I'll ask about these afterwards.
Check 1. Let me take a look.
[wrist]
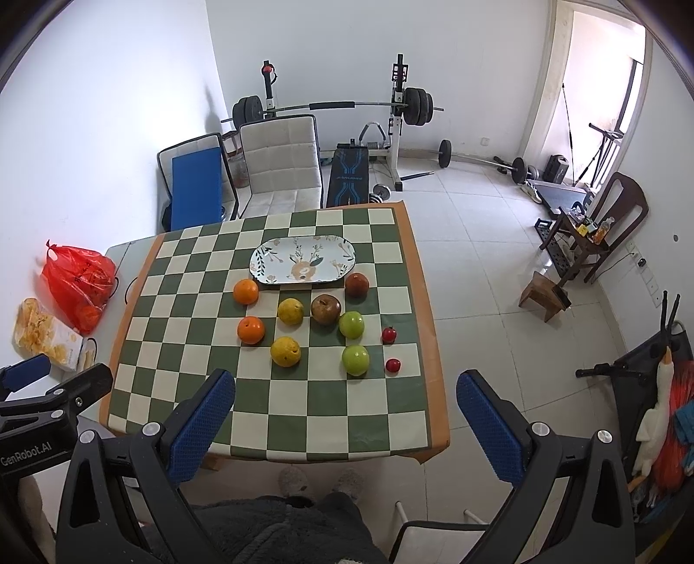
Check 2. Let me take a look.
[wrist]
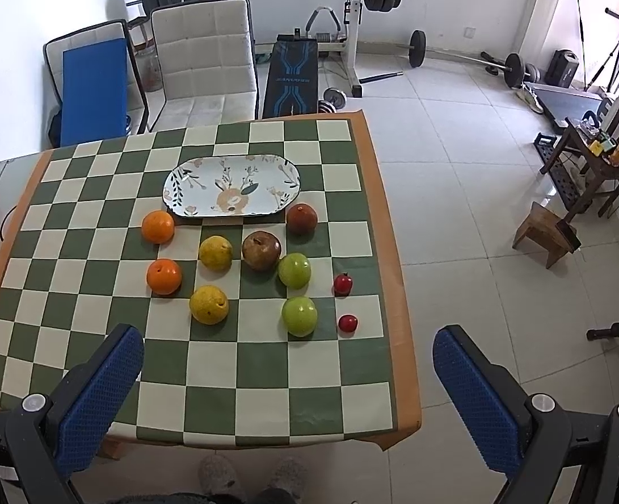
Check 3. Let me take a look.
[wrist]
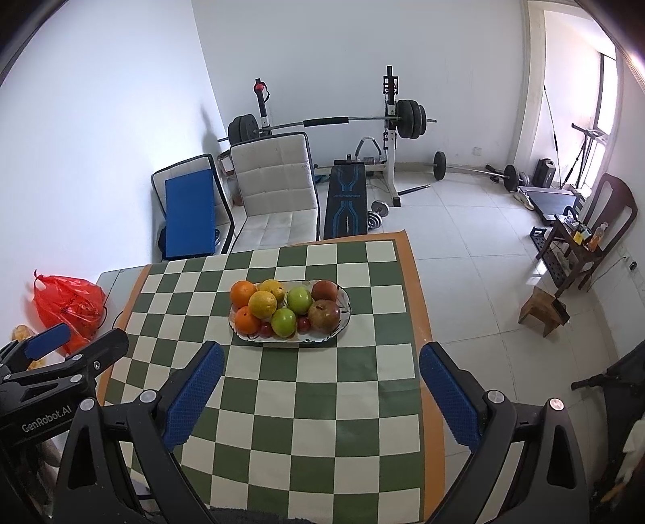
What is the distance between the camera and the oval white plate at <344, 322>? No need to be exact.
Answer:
0.49 m
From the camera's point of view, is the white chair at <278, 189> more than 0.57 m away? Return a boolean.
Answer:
True
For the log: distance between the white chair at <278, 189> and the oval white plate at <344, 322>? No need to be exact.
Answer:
0.91 m
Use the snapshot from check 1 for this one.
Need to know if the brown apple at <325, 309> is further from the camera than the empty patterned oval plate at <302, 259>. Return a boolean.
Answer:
False
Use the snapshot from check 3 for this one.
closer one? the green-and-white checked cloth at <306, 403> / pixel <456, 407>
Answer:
Pixel <456, 407>
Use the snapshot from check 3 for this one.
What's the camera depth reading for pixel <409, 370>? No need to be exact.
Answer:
0.43 m
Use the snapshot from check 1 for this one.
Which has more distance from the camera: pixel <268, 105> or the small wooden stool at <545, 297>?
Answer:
Pixel <268, 105>
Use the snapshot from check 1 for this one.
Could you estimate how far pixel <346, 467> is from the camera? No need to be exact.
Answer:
0.96 m
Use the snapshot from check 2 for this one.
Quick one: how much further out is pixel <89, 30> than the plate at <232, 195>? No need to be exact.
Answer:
0.29 m
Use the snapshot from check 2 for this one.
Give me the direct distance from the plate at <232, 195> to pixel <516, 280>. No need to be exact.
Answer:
1.33 m
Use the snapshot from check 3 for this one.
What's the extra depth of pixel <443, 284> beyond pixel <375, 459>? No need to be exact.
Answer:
1.03 m
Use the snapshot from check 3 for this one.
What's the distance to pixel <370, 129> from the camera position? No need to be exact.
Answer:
1.89 m
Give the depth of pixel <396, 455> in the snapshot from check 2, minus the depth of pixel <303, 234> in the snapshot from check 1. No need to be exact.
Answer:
0.29 m
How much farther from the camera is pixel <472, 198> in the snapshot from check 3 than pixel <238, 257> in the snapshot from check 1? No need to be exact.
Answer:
1.16 m
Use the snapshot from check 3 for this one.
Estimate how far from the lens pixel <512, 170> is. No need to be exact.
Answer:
1.76 m
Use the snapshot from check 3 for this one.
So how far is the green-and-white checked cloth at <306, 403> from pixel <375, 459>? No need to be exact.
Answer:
0.17 m
